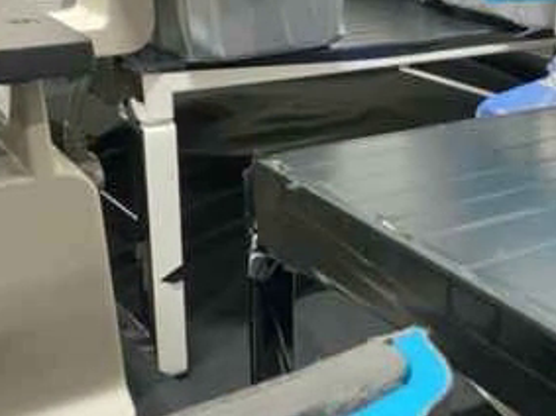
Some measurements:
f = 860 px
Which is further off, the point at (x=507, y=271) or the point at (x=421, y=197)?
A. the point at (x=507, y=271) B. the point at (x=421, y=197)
B
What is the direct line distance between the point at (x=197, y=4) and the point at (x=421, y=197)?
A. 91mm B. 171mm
B
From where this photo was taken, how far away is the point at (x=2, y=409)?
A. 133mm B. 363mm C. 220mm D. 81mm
B
